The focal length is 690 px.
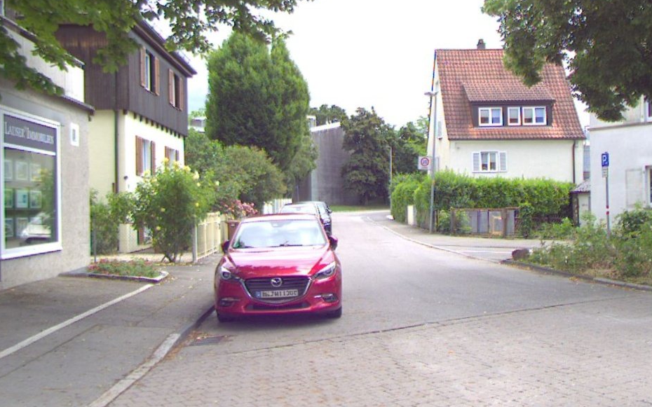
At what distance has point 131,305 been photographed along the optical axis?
33.4ft

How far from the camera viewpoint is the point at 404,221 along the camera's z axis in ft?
123

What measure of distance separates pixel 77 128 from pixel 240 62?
25.6 meters

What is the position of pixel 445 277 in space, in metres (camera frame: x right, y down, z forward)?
(2.33, 1.38, 13.42)

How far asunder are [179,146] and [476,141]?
20307mm

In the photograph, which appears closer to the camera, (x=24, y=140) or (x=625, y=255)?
(x=24, y=140)

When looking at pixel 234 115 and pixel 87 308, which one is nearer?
pixel 87 308

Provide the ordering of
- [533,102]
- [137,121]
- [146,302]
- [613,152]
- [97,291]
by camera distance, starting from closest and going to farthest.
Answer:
[146,302] → [97,291] → [137,121] → [613,152] → [533,102]

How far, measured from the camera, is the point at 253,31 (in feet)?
33.9

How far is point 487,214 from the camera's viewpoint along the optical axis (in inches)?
1254

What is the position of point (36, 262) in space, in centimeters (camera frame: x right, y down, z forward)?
(-534, 104, 1272)

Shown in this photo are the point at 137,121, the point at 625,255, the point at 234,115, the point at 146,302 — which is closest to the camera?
the point at 146,302

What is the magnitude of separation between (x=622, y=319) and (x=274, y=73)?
109 ft

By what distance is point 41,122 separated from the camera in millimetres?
13117

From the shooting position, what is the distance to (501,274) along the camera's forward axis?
1380 centimetres

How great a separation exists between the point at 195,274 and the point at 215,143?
1906 centimetres

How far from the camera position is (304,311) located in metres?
10.0

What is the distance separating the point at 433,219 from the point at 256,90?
1377 cm

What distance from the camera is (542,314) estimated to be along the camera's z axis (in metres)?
9.38

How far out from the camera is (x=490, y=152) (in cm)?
4293

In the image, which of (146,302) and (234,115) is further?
(234,115)

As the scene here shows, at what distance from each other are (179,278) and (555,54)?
29.4 feet

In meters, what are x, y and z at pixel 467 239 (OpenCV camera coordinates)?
(4.89, 1.20, 23.75)
